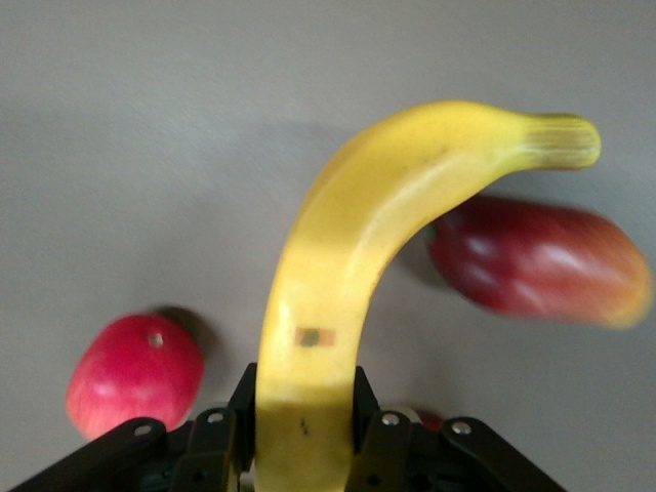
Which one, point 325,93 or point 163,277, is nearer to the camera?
point 325,93

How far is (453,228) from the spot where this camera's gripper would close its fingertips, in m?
0.115

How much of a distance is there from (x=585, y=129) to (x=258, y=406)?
13.4cm

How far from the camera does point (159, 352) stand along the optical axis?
0.769 feet

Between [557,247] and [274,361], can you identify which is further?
[557,247]

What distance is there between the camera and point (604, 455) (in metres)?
0.270

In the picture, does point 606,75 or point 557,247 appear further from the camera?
point 606,75

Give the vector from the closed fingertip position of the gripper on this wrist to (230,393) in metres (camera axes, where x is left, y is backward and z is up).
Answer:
(0.063, -0.124, -0.042)

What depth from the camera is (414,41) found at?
230mm

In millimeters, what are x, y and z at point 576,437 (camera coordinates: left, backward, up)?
(-168, -270, -128)

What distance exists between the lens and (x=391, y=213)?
117 mm

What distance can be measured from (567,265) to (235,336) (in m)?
0.209

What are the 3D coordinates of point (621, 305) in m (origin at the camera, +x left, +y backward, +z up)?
(-0.152, -0.205, -0.029)

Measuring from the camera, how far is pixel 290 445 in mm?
121

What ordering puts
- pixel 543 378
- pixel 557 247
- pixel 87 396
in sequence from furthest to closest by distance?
pixel 543 378 → pixel 87 396 → pixel 557 247

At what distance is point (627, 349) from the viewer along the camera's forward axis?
254 mm

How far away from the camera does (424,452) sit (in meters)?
0.109

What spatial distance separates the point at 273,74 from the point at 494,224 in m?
0.157

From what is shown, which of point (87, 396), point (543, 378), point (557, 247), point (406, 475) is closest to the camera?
point (406, 475)

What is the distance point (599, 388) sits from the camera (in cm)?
26.1

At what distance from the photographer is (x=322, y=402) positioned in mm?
122

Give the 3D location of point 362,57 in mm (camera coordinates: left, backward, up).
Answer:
(-18, -234, 114)

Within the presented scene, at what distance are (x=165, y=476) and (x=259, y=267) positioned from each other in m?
0.169

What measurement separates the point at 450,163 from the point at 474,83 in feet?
0.472

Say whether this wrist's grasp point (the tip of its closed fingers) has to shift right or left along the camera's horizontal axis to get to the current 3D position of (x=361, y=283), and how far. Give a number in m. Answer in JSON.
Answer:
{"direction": "right", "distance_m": 0.019}

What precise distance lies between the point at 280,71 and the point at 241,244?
0.111m

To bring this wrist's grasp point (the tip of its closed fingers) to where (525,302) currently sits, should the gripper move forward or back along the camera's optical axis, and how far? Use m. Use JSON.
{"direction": "forward", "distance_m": 0.040}
